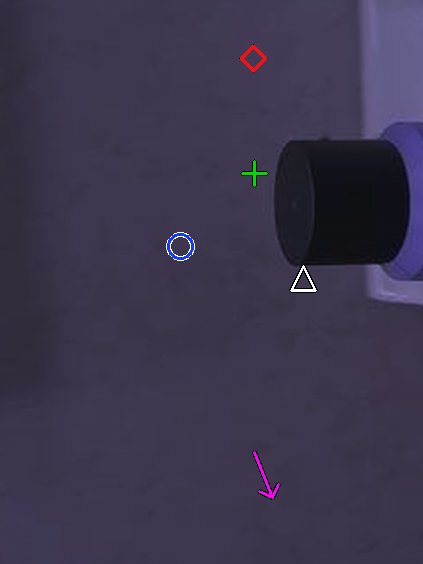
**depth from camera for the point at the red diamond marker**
483 mm

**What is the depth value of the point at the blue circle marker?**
496 mm

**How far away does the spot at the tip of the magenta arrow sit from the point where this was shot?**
525 mm

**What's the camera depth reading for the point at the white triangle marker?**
506 mm

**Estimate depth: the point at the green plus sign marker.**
494 mm

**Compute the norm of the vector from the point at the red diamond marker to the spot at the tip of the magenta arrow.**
323 mm

